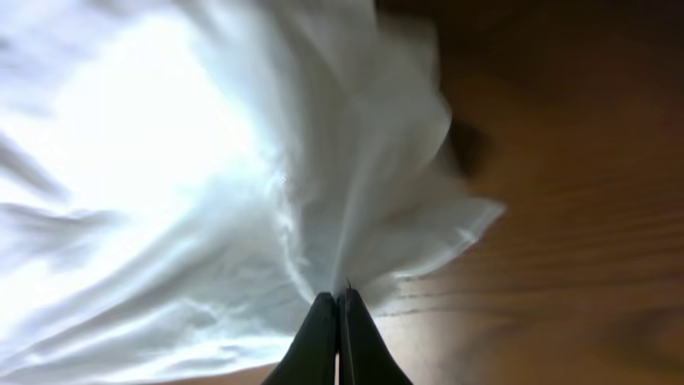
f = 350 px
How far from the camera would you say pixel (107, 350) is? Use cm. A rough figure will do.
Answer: 24 centimeters.
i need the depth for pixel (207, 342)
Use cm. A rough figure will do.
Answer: 23 centimeters.
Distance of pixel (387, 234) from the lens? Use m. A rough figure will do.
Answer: 0.20 meters.
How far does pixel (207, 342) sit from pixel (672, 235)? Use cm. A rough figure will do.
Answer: 28 centimeters.
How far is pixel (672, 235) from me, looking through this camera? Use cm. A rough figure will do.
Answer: 18 centimeters.
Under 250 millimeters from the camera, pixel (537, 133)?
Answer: Yes.
